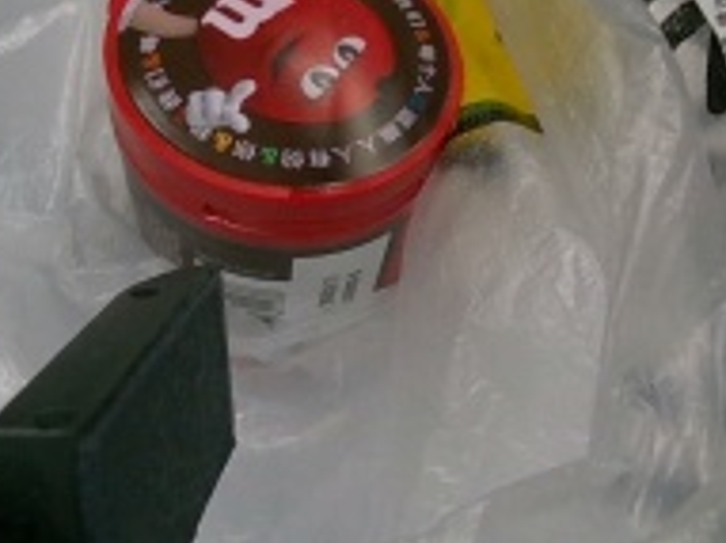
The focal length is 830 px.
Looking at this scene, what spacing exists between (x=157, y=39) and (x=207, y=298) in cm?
7.2

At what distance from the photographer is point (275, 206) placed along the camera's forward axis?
137 mm

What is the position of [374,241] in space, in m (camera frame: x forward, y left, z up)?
(0.155, -0.002, 0.006)

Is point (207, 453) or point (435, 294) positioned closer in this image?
point (207, 453)

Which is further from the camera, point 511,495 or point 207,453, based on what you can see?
point 511,495

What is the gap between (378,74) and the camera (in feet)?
0.482

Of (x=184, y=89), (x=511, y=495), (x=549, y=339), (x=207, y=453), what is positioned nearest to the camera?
(x=207, y=453)

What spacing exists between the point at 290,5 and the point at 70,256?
0.091 meters

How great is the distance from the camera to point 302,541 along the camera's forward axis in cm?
17.9

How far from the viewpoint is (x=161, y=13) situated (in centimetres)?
14.8

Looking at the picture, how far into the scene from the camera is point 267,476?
18.4 centimetres

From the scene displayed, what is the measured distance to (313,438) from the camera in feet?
0.620

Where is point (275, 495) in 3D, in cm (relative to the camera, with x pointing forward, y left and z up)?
(18.3, 1.8, -4.9)

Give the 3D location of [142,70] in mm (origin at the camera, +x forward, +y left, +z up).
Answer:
(143, 37, 34)

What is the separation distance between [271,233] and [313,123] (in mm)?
20

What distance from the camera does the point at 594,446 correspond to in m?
0.191

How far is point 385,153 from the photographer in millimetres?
141

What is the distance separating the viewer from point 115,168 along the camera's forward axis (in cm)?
21.7

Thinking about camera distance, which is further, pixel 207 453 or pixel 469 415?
pixel 469 415

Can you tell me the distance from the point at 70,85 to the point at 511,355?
0.137 metres

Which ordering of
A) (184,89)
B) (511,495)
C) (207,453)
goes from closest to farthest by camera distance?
1. (207,453)
2. (184,89)
3. (511,495)

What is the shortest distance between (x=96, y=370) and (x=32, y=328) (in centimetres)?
13.4
